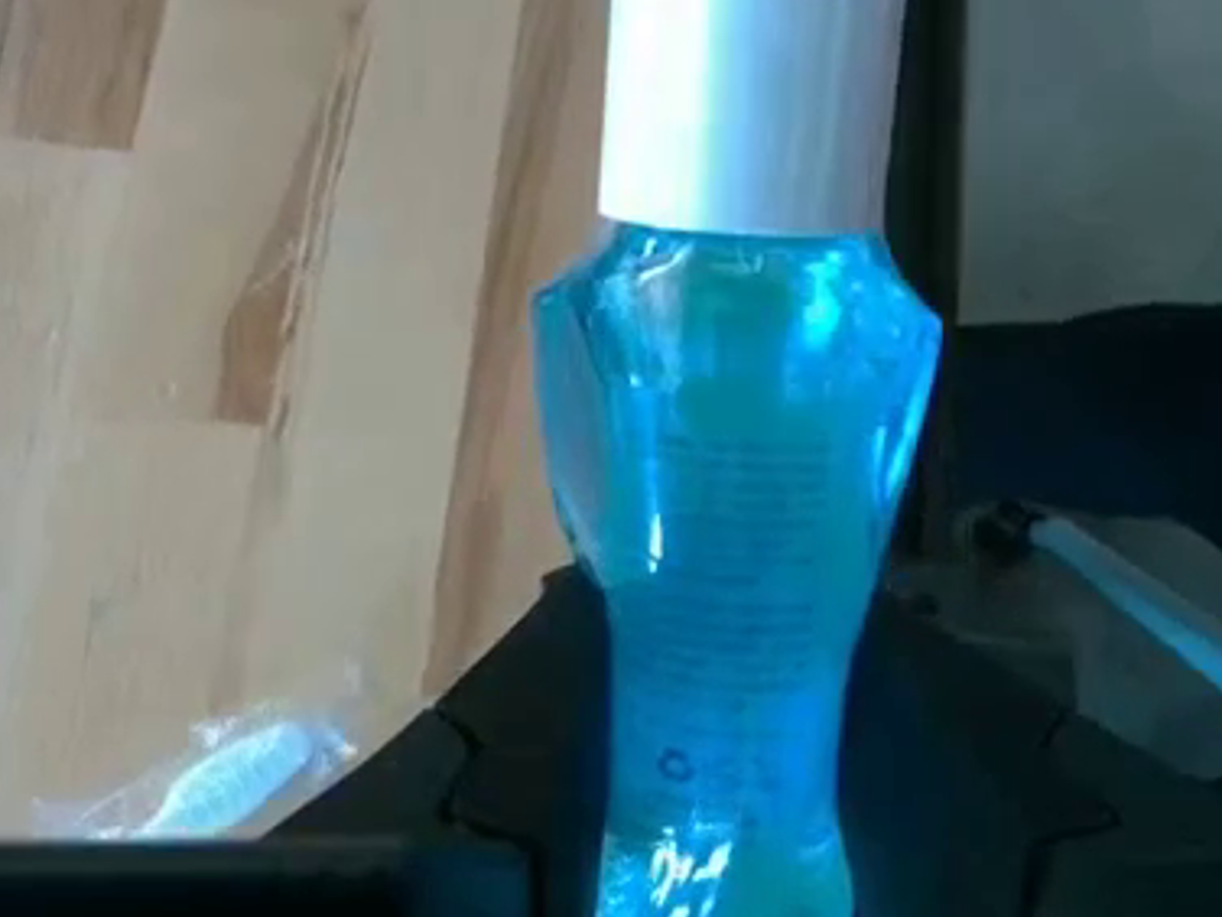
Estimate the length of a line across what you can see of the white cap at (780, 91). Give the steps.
Physical size ~ 2.2 cm
Endpoints: (609, 78), (891, 100)
Size in pixels = sqrt((891 - 609)**2 + (100 - 78)**2) = 283 px
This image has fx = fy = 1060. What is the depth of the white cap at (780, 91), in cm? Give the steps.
Depth = focal length * physical size / size in pixels = 1060 * 2.2 / 283 = 8.2 cm
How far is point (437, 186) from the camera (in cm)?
25.6
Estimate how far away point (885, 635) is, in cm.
8.9
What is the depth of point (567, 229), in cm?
25.5
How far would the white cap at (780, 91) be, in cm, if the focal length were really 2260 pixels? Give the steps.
Depth = focal length * physical size / size in pixels = 2260 * 2.2 / 283 = 17.6 cm
